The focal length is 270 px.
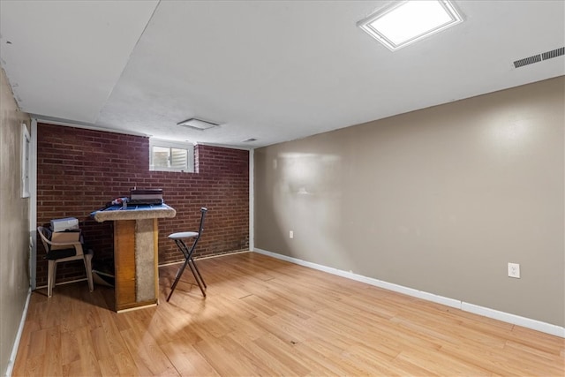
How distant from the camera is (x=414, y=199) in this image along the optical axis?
3.07m

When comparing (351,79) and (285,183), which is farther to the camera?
(285,183)

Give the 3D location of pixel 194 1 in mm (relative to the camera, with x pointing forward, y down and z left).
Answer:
(1280, -902, 423)

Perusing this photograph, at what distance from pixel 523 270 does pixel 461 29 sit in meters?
2.13

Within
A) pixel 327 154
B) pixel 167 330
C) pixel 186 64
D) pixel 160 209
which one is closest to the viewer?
pixel 186 64

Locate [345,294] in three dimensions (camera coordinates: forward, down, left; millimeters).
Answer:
(3094, 1233, -735)

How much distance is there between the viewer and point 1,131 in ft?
5.29

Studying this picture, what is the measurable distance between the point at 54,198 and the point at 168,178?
4.79 feet

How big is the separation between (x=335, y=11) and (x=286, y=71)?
71 centimetres

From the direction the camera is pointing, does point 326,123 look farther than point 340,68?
Yes

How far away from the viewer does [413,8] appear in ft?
4.53

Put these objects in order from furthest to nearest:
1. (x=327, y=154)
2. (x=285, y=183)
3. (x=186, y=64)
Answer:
(x=285, y=183) > (x=327, y=154) > (x=186, y=64)

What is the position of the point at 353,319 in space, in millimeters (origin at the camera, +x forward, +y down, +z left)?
(2486, 1222, -665)

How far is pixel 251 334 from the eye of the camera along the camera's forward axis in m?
2.22

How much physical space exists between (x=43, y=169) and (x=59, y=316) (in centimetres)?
190

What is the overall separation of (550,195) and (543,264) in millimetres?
587

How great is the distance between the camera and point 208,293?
123 inches

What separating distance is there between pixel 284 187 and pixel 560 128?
345 centimetres

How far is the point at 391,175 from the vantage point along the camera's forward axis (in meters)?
3.27

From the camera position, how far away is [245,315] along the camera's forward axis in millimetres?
2561

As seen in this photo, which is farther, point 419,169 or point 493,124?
point 419,169

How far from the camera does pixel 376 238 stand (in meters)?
3.41

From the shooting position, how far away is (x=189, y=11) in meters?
1.36
